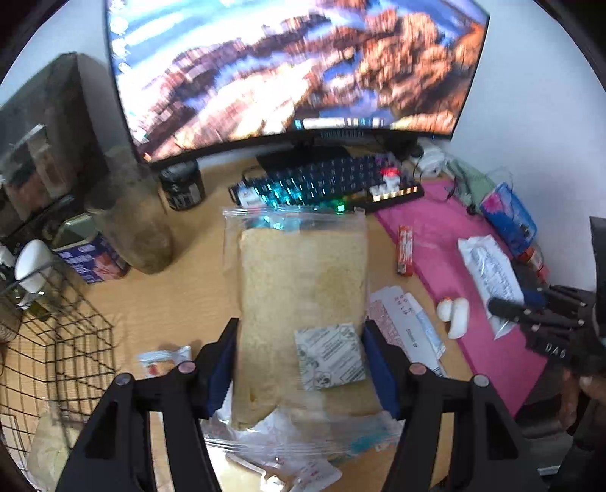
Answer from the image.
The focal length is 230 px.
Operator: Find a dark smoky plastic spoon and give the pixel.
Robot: dark smoky plastic spoon not found
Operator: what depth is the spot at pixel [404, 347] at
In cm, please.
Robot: 20.0
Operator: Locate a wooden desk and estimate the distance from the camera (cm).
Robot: [182, 299], 24.2cm
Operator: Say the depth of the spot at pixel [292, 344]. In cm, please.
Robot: 9.7
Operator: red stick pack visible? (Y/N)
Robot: Y
